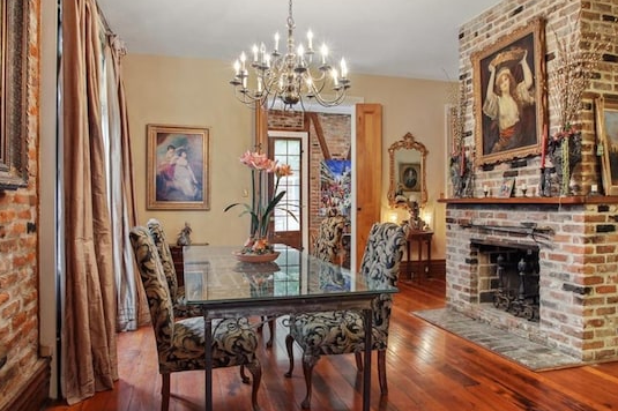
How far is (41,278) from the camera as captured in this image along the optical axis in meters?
2.39

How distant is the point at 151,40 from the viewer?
4786 millimetres

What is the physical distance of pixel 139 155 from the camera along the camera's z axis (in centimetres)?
512

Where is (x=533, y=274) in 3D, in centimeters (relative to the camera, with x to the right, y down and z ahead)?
(203, 62, 392)

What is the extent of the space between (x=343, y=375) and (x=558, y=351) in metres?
1.63

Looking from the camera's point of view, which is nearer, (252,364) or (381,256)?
(252,364)

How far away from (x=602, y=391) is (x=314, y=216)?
5.92 metres

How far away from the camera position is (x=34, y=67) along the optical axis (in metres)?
2.34

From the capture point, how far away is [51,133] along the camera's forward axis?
2447mm

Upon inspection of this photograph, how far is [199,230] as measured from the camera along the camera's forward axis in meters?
5.29

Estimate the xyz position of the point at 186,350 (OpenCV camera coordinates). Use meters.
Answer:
(-0.60, 0.71, 2.13)

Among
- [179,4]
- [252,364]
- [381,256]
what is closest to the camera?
[252,364]

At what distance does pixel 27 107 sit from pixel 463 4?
351 cm

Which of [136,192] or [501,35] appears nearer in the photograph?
[501,35]

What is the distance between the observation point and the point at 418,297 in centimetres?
507

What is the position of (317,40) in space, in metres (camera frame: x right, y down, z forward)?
(0.09, -1.77, 4.74)

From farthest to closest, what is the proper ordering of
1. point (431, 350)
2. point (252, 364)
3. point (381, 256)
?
point (431, 350) → point (381, 256) → point (252, 364)

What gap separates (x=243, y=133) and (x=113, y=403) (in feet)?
11.9

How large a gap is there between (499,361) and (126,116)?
3.97m

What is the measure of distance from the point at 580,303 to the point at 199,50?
4.48 meters

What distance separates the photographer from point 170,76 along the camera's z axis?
17.2ft

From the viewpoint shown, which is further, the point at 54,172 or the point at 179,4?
the point at 179,4

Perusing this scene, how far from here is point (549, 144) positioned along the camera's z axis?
332 centimetres
